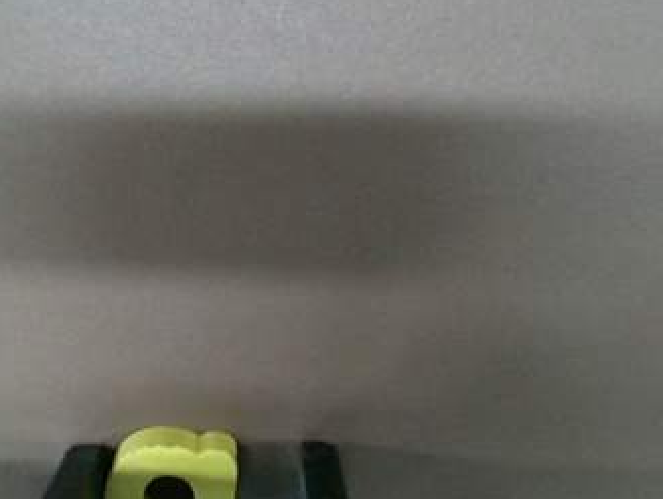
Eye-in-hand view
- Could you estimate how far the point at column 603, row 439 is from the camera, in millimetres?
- ~163 mm
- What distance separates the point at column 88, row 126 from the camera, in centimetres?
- ~13.6 cm
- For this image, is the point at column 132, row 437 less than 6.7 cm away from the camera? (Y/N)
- N
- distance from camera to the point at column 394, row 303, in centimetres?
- ~15.1 cm
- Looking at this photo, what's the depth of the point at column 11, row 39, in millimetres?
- ~130 mm
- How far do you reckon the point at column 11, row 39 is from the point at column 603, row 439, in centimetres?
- ~13.5 cm
